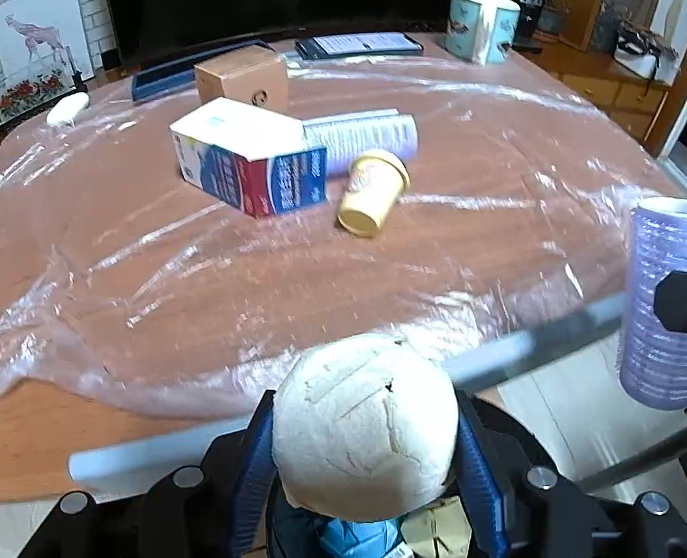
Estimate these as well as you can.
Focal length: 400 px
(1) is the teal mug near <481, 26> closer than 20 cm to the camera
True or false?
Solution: False.
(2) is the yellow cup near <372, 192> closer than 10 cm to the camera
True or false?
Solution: False.
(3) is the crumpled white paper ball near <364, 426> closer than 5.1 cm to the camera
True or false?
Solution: False.
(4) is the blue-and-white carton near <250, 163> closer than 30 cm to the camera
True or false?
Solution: True.
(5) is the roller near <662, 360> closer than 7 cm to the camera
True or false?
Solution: False.
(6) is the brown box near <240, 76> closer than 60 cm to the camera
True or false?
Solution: True.
